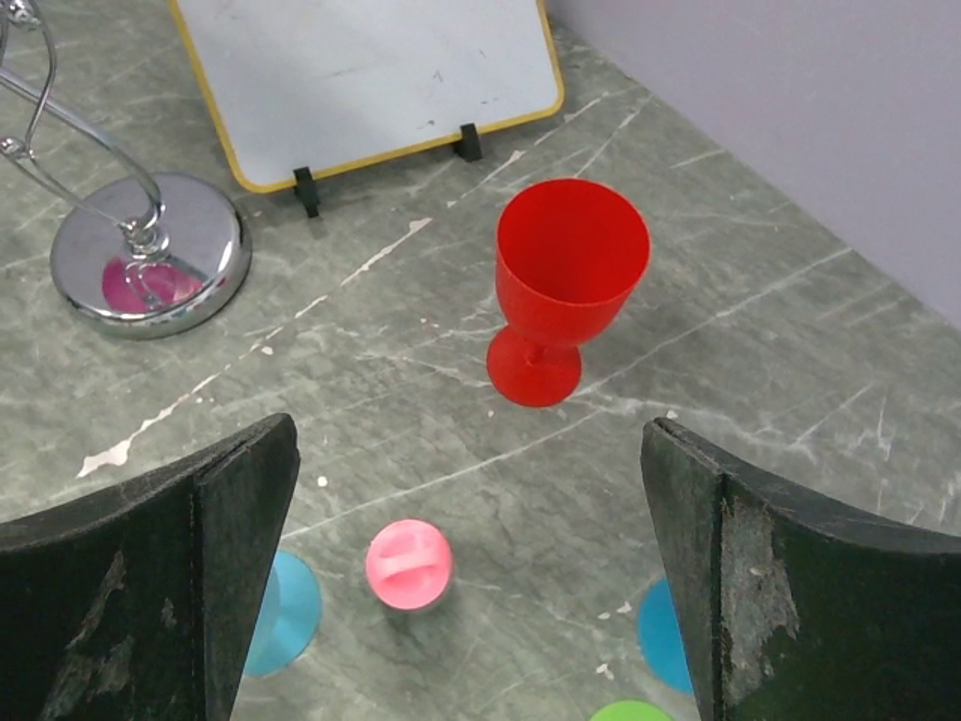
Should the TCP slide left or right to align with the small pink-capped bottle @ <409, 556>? Easy: left.
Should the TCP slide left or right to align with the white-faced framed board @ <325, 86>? Easy: left.
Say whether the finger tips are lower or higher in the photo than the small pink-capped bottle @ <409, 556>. The finger tips are higher in the photo.
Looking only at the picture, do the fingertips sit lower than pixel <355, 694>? No.
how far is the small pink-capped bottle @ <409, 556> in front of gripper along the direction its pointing Roughly 2.1 cm.
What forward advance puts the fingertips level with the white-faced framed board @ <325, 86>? Approximately 39.3 cm.
